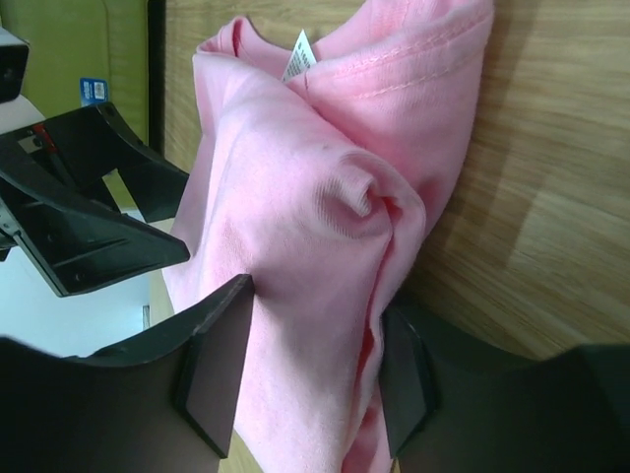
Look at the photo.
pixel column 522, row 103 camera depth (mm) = 96
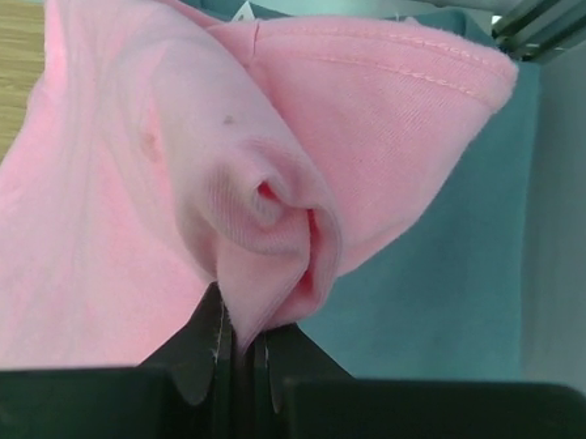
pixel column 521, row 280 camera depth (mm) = 302
